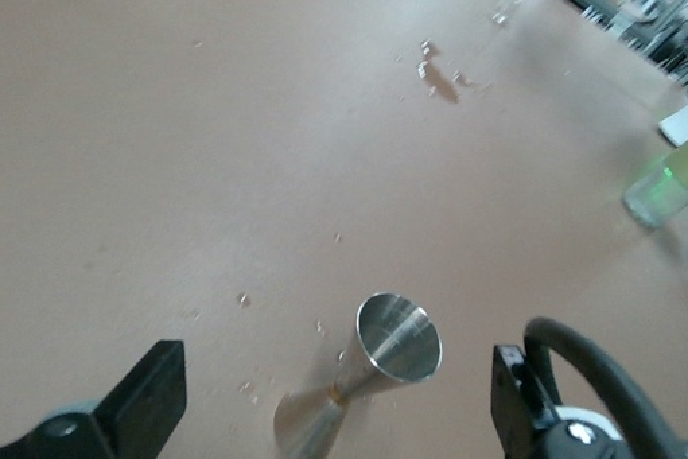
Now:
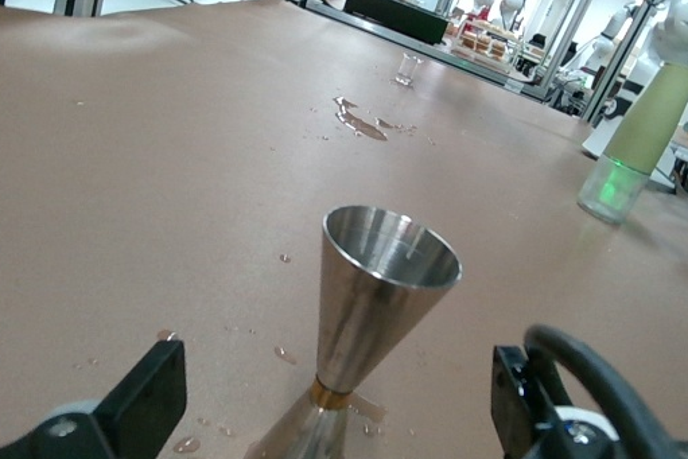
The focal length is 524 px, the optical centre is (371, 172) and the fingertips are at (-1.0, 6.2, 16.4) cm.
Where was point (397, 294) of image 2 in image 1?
[388, 379]
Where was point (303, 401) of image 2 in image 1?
[323, 391]
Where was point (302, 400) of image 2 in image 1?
[322, 390]
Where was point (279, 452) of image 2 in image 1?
[304, 413]
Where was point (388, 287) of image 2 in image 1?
[381, 374]
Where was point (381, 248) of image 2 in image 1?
[397, 325]
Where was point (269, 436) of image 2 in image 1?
[298, 397]
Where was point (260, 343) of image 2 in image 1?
[304, 313]
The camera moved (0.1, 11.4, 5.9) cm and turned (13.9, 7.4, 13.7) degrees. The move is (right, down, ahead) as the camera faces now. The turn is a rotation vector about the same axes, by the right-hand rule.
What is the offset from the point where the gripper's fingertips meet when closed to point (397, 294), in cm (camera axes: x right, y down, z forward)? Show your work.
In image 1: (388, 379)
Lens distortion: small
Without the rotation = (388, 379) rotated by (-13.9, -7.4, -13.7) degrees = (390, 540)
Parallax in y = 540 - 294 = 246 px
Pixels from centre = 540 - 172 = 368 px
Depth = (focal length * move down - pixels from centre * move ahead) / parallax = (524 * 11.4 - 368 * 5.9) / 246 = (5973.6 - 2171.2) / 246 = 3802.4 / 246 = 15.5 cm
Right of the camera = (x - centre x) * depth / focal length = (397 - 371) * 15.5 / 524 = 0.8 cm
Down from the camera = (y - centre y) * depth / focal length = (294 - 172) * 15.5 / 524 = 3.6 cm
From the fingertips = (right, down, depth) - fingertips = (0.8, 3.6, 15.5) - (-1.0, 6.2, 16.4) = (1.8, -2.6, -0.9) cm
Between the fingers? no
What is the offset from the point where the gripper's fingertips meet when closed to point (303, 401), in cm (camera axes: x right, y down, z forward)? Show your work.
In image 1: (323, 391)
Lens distortion: small
Without the rotation = (323, 391) rotated by (-13.9, -7.4, -13.7) degrees = (321, 580)
Parallax in y = 580 - 401 = 179 px
Pixels from centre = 580 - 172 = 408 px
Depth = (focal length * move down - pixels from centre * move ahead) / parallax = (524 * 11.4 - 408 * 5.9) / 179 = (5973.6 - 2407.2) / 179 = 3566.4 / 179 = 19.9 cm
Right of the camera = (x - centre x) * depth / focal length = (303 - 371) * 19.9 / 524 = -2.6 cm
Down from the camera = (y - centre y) * depth / focal length = (401 - 172) * 19.9 / 524 = 8.7 cm
From the fingertips = (right, down, depth) - fingertips = (-2.6, 8.7, 19.9) - (-1.0, 6.2, 16.4) = (-1.6, 2.5, 3.5) cm
Between the fingers? no
